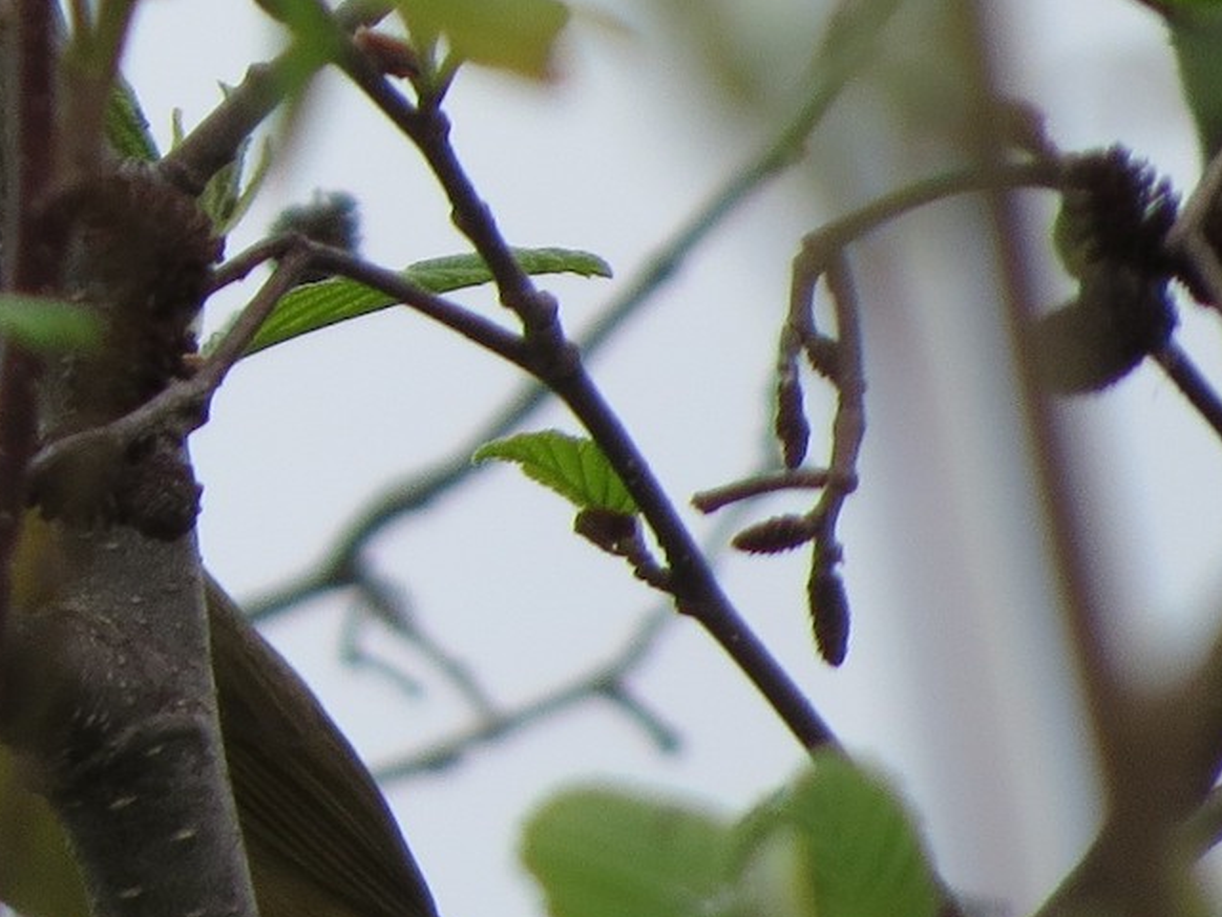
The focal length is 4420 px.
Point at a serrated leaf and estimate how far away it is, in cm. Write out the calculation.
Location: (426, 276)
Edges: (256, 331), (600, 258)
Size in the image = √((600 − 256)² + (331 − 258)²) = 352 px
Real size ≈ 4.0 cm
Depth = focal length × real size / size in the image = 4420 × 4.0 / 352 = 50.2 cm
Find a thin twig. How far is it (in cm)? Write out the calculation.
Location: (589, 407)
Edges: (356, 56), (808, 744)
Size in the image = √((808 − 356)² + (744 − 56)²) = 823 px
Real size ≈ 8.8 cm
Depth = focal length × real size / size in the image = 4420 × 8.8 / 823 = 47.3 cm
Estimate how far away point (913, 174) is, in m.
0.288
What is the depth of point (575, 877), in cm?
32.6
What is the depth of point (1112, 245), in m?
0.452
